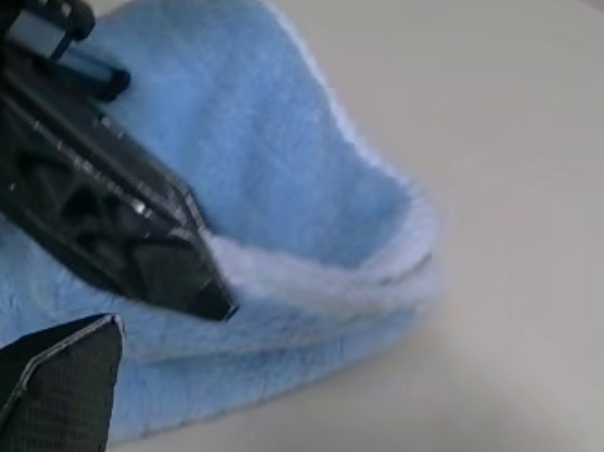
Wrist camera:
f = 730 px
Compared with point (191, 253), is point (108, 398) closer to the camera? Return a boolean.

true

Depth to point (431, 352), please. Report lengths in metres.

0.227

is point (55, 178) further away than 0.06 m from cam
Return a boolean.

true

Say which is more distant from the camera: point (99, 299) or point (61, 161).

point (99, 299)

Point (229, 55) is how far from the camera? Report lengths in metres.

0.213

